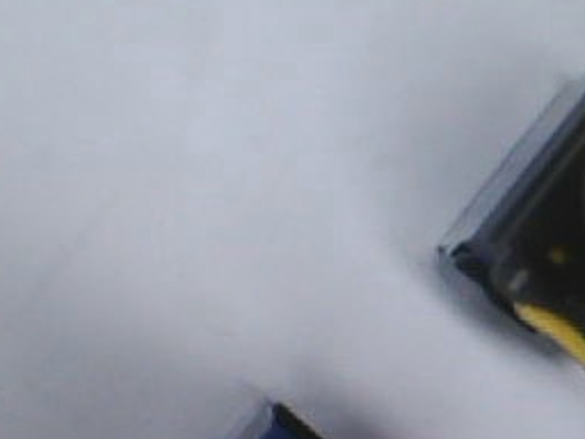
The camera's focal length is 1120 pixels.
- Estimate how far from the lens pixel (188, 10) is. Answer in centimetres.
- 17.7 centimetres
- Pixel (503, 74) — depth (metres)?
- 0.180 metres
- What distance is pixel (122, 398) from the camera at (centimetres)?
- 17.1 centimetres
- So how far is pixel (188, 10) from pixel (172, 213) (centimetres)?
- 3.2 centimetres
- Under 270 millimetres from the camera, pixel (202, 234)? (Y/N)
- Y
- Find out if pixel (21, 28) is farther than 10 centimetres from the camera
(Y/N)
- Y
